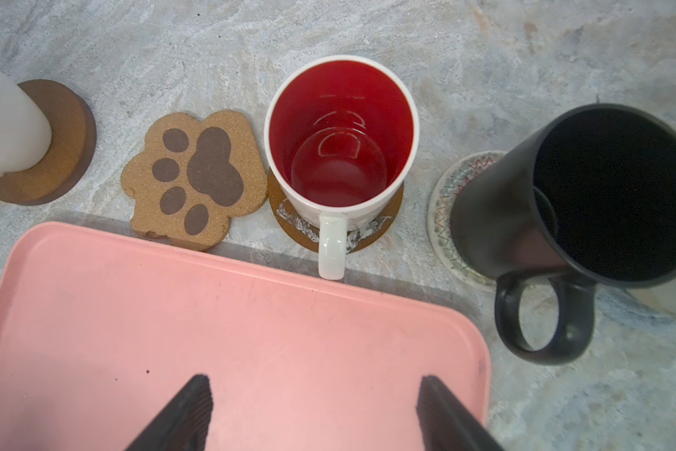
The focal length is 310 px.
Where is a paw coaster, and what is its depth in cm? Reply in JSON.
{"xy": [195, 177], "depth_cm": 27.1}
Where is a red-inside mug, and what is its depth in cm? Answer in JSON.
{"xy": [340, 134], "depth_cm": 23.5}
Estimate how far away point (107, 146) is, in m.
0.288
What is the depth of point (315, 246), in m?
0.246
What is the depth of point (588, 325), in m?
0.152
